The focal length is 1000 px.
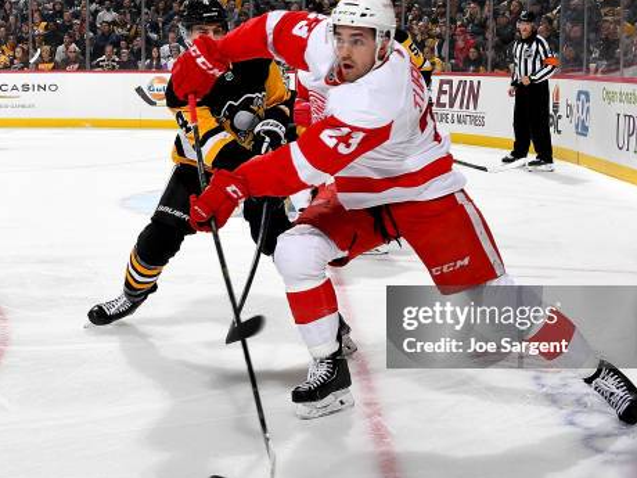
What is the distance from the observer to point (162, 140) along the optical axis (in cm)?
1202

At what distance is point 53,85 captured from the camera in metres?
13.9

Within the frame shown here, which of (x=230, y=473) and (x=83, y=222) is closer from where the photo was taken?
(x=230, y=473)

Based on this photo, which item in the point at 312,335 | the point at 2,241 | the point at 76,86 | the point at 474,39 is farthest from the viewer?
the point at 76,86

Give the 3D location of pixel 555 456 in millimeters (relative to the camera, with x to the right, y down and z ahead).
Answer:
(544, 498, 2310)

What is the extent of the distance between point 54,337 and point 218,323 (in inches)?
23.2

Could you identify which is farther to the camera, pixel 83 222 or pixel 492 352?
pixel 83 222

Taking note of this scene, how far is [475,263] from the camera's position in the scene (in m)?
2.56

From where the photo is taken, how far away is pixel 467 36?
11.9m

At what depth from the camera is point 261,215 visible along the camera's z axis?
137 inches

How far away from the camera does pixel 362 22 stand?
93.0 inches

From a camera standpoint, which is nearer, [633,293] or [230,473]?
[230,473]

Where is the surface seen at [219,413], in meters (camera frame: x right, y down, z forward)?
(-0.26, 0.46, 2.65)

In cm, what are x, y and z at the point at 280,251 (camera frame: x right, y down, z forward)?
(-10, 3, 259)

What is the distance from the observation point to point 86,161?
31.8 feet

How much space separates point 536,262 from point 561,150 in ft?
16.9

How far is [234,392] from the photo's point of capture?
284cm

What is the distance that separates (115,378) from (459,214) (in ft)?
3.78

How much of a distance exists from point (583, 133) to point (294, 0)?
19.5 feet

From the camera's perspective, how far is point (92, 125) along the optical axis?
550 inches

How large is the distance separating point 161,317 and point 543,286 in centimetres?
161

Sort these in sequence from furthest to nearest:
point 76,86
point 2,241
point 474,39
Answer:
point 76,86 → point 474,39 → point 2,241

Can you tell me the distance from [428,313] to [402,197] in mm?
664
